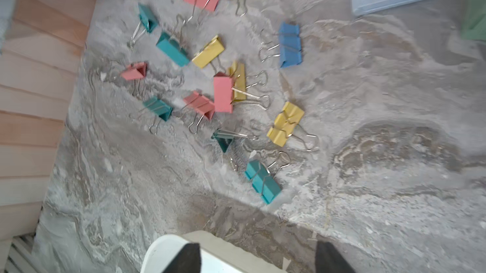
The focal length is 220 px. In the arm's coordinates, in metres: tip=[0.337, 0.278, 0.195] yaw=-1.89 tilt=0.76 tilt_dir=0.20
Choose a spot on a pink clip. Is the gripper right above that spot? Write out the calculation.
Pink clip: pixel (223, 81)
Where the gripper would land: (326, 202)
Gap right in the picture ≈ -0.125 m
Gap up in the picture ≈ 0.144 m
Picture right, in the arm's axes = (cos(yaw), sin(yaw)) = (cos(-1.89), sin(-1.89)) = (-0.314, -0.949)
Picture up, in the arm's axes = (-sin(yaw), cos(yaw)) = (0.949, -0.314)
Move = gap right × picture right + gap up × picture up = -0.125 × (-0.314, -0.949) + 0.144 × (0.949, -0.314) = (0.176, 0.073) m
Goal = tip + move = (0.337, 0.278) + (0.176, 0.073) = (0.513, 0.351) m
Distance to move = √(0.176² + 0.073²) = 0.191 m
Lined up (within 0.02 m)? 0.191 ≥ 0.02, so no
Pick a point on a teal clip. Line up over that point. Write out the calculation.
Teal clip: pixel (168, 44)
Where the gripper would land: (326, 202)
Gap right in the picture ≈ -0.226 m
Gap up in the picture ≈ 0.215 m
Picture right, in the arm's axes = (cos(yaw), sin(yaw)) = (cos(-1.89), sin(-1.89)) = (-0.314, -0.949)
Picture up, in the arm's axes = (-sin(yaw), cos(yaw)) = (0.949, -0.314)
Move = gap right × picture right + gap up × picture up = -0.226 × (-0.314, -0.949) + 0.215 × (0.949, -0.314) = (0.275, 0.147) m
Goal = tip + move = (0.337, 0.278) + (0.275, 0.147) = (0.612, 0.425) m
Distance to move = √(0.275² + 0.147²) = 0.312 m
Lined up already (within 0.02 m)? 0.312 ≥ 0.02, so no
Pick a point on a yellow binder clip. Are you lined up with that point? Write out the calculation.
Yellow binder clip: pixel (214, 47)
Where the gripper would land: (326, 202)
Gap right in the picture ≈ -0.156 m
Gap up in the picture ≈ 0.208 m
Picture right, in the arm's axes = (cos(yaw), sin(yaw)) = (cos(-1.89), sin(-1.89)) = (-0.314, -0.949)
Picture up, in the arm's axes = (-sin(yaw), cos(yaw)) = (0.949, -0.314)
Move = gap right × picture right + gap up × picture up = -0.156 × (-0.314, -0.949) + 0.208 × (0.949, -0.314) = (0.246, 0.083) m
Goal = tip + move = (0.337, 0.278) + (0.246, 0.083) = (0.583, 0.361) m
Distance to move = √(0.246² + 0.083²) = 0.260 m
Lined up (within 0.02 m)? 0.260 ≥ 0.02, so no
